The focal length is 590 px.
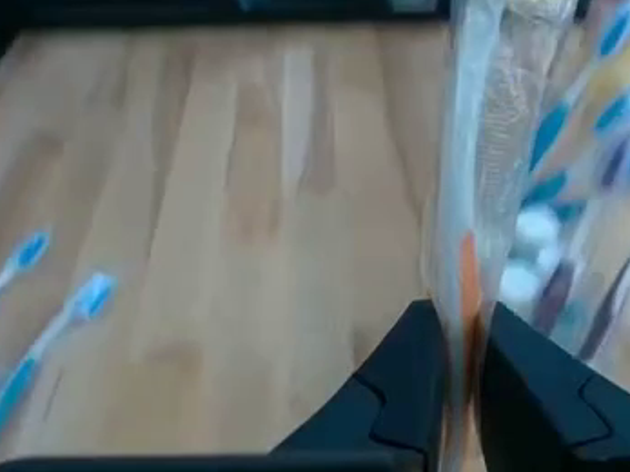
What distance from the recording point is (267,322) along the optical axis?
37.5 centimetres

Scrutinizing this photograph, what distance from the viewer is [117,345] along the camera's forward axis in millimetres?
372

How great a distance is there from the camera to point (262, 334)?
14.54 inches

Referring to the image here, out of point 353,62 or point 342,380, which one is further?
point 353,62

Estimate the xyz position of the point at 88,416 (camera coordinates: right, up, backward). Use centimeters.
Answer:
(-12.1, -9.8, -34.3)

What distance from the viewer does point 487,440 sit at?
0.290ft

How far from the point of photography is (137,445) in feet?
1.077

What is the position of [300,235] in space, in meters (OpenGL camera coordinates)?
(-0.009, 0.001, -0.426)

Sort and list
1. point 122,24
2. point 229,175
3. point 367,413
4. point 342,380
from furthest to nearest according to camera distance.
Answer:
point 122,24
point 229,175
point 342,380
point 367,413

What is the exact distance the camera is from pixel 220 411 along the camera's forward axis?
337 mm

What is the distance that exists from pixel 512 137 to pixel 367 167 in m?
0.381

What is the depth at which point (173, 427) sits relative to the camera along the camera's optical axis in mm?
333

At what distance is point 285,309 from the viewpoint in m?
0.381

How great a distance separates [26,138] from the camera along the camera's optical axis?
524mm

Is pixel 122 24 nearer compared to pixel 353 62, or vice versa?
pixel 353 62

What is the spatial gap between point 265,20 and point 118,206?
295mm

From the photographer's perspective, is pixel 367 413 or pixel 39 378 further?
pixel 39 378

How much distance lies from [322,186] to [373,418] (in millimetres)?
401

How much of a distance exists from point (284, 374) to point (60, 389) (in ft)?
0.404

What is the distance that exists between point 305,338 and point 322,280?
0.046 m

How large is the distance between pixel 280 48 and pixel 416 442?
59.8 centimetres

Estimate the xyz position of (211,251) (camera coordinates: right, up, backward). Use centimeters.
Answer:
(-6.9, -1.0, -42.0)

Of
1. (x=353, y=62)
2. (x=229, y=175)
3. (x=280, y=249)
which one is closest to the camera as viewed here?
(x=280, y=249)
